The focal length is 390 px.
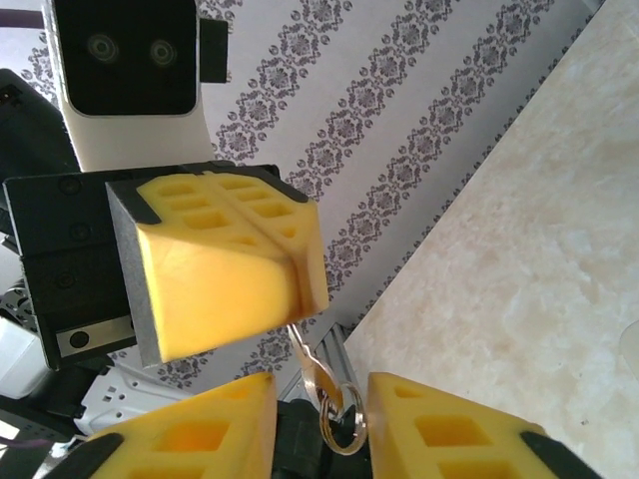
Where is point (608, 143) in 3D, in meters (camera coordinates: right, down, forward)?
(0.323, -0.113, 0.435)

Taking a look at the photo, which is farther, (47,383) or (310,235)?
(47,383)

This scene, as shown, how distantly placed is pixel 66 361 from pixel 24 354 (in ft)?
0.81

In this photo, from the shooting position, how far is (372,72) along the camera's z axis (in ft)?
2.09

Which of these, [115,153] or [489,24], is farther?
[489,24]

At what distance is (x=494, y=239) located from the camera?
1.673 feet

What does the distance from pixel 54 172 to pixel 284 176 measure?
493 mm

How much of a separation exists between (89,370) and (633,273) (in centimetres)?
54.6

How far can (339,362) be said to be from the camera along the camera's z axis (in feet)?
2.21

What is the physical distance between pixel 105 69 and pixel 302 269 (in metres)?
0.10

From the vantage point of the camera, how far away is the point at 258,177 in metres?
0.13

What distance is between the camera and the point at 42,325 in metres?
0.13

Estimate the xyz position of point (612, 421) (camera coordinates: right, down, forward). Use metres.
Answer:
(0.220, 0.134, 0.292)

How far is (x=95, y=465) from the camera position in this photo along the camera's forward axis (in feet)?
0.18

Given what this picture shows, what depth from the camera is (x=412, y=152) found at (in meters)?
0.69

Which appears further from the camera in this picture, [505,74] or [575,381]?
[505,74]

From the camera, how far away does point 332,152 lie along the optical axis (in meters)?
0.67

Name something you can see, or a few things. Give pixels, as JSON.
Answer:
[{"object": "key", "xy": [321, 384]}]
